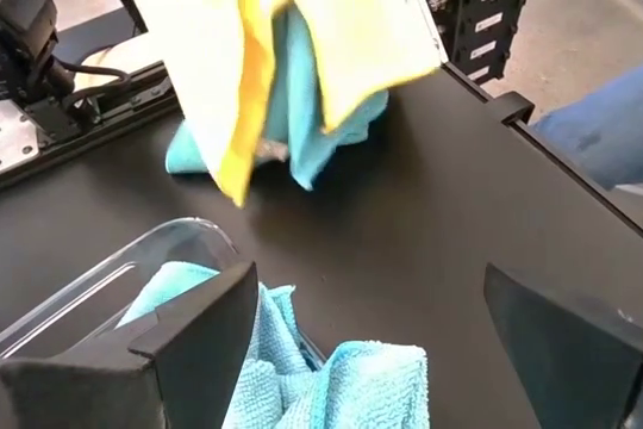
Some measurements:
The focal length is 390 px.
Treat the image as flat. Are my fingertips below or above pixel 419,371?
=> above
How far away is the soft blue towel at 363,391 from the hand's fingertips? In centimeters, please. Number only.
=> 5.7
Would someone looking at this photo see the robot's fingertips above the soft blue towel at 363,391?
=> yes
